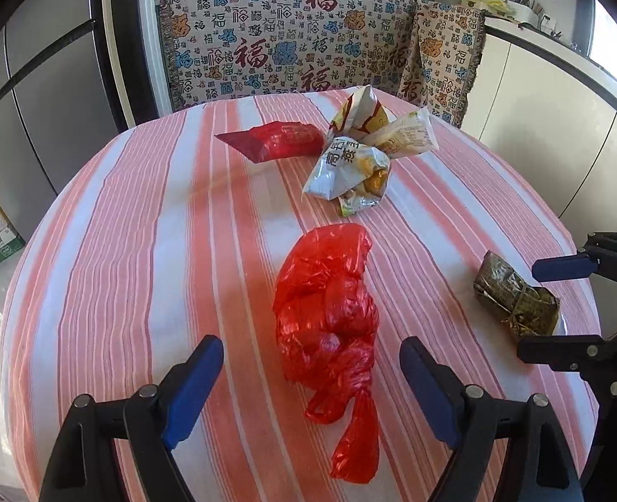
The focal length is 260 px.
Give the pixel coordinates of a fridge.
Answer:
(41, 100)

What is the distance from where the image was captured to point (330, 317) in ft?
0.340

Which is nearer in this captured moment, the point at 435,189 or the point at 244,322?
the point at 244,322

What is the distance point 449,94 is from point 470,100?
0.087 metres

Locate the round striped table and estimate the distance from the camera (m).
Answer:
[125,247], 0.169 m

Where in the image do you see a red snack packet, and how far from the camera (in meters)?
[272, 140], 0.172 meters

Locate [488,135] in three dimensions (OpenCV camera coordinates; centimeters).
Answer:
(63.4, -41.6, 68.1)

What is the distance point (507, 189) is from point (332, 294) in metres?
0.289

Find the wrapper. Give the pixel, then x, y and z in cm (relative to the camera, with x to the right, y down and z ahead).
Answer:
[515, 298], at (14.0, 3.0, 13.1)

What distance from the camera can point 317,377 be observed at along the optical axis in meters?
0.099

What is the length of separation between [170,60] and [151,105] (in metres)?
0.169

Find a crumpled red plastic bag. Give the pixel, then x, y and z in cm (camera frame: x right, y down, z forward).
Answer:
(329, 311), at (0.9, 2.5, 10.5)

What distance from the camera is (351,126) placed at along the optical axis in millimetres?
193

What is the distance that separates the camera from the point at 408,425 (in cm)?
10.5

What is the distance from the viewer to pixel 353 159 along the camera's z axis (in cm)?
16.7

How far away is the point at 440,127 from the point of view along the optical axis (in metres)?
0.325

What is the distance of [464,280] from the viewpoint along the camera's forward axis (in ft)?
0.538

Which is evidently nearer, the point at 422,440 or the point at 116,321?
the point at 422,440

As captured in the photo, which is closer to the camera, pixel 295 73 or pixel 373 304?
pixel 373 304

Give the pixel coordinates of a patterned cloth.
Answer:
(293,50)

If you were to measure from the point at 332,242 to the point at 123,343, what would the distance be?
0.141 m

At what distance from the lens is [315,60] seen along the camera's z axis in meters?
0.762

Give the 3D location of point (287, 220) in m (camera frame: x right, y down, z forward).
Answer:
(-0.016, -0.023, 0.191)
